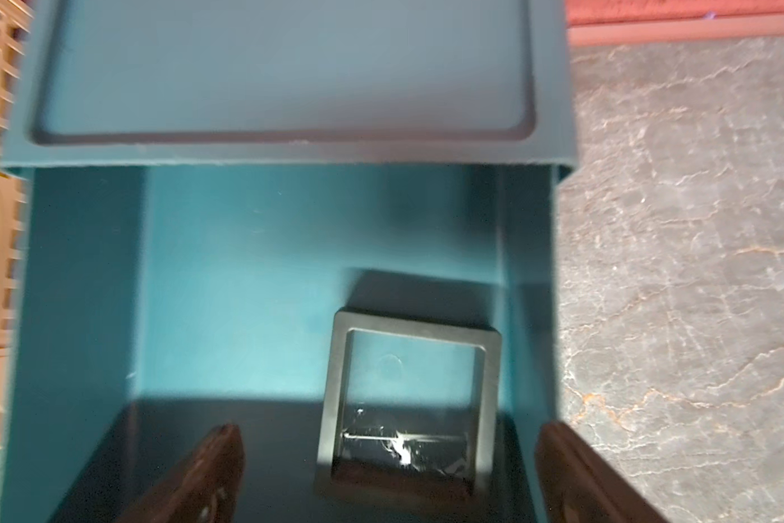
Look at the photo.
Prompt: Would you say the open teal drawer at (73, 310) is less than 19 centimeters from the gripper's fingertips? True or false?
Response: true

